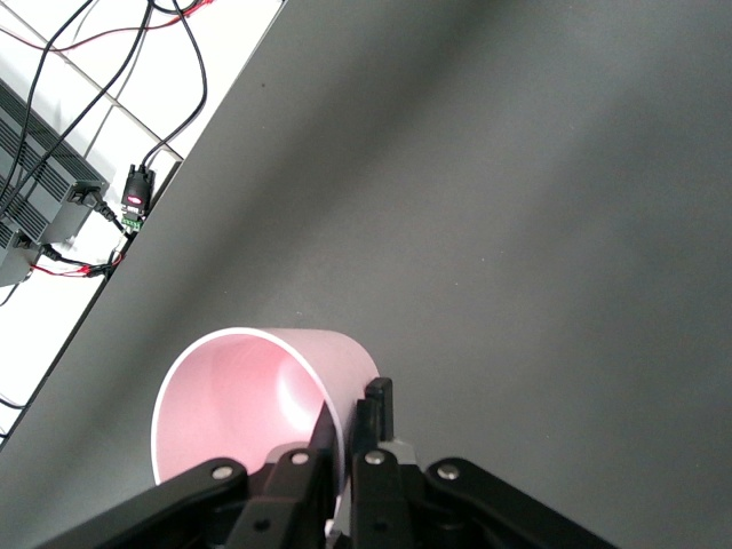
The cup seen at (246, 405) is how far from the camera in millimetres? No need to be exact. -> 212
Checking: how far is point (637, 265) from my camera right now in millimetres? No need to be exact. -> 490
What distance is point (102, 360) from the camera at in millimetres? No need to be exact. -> 672
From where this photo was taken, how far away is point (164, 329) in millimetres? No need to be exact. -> 636
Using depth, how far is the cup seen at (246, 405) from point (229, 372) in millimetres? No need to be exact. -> 19
